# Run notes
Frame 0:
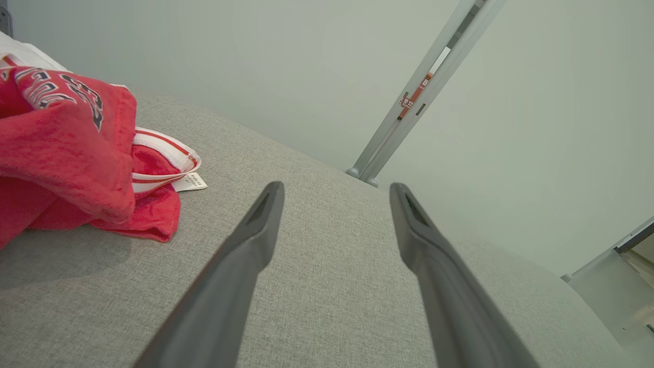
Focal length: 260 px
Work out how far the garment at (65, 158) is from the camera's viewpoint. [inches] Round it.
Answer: Close to 5 in.
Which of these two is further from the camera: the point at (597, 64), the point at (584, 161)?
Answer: The farther one is the point at (584, 161).
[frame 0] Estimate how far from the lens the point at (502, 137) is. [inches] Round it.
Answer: Somewhere near 27 in.
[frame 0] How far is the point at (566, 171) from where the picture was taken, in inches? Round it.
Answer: That's 29 in.
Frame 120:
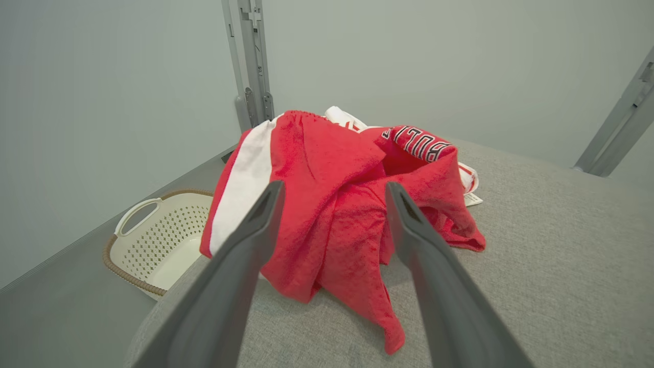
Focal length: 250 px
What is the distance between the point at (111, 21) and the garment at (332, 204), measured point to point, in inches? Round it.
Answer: ~25 in
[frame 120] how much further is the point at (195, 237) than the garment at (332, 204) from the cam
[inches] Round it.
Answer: Approximately 20 in.
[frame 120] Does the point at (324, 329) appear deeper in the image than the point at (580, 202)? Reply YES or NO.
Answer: NO
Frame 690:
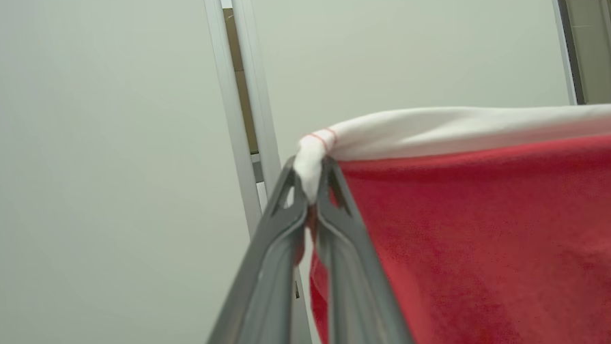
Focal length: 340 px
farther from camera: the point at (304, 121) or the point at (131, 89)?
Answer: The point at (304, 121) sits farther back.
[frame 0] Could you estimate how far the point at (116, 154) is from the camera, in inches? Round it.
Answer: 7 in, roughly.
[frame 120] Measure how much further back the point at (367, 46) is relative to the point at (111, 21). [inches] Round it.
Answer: Approximately 8 in.
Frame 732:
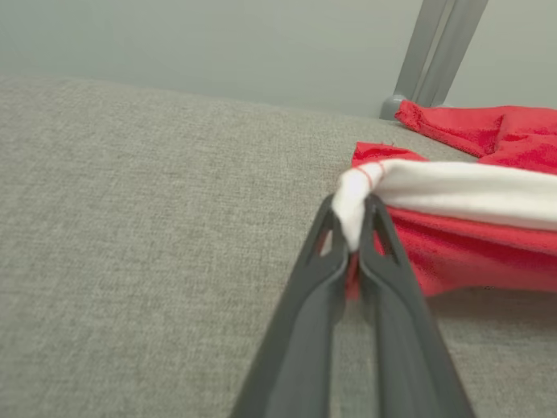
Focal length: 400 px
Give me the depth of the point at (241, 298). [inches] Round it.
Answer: It's about 5 in away.
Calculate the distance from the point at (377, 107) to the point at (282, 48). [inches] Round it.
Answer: About 6 in, straight-line.
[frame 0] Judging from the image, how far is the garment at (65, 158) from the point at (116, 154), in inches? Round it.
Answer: Best guess: 2 in.
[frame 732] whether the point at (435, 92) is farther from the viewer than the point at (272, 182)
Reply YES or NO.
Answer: YES
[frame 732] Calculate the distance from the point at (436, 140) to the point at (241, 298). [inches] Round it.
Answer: 7 in or so.
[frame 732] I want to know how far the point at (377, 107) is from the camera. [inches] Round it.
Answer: Maybe 22 in.
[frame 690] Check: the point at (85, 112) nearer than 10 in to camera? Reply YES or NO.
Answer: NO
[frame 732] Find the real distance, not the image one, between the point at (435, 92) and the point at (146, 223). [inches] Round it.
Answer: ~19 in
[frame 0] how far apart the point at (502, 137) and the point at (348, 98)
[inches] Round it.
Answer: My estimate is 17 in.
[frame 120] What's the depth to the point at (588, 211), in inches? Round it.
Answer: Estimated at 11 in.
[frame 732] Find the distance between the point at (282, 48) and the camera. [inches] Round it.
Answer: Its depth is about 20 in.
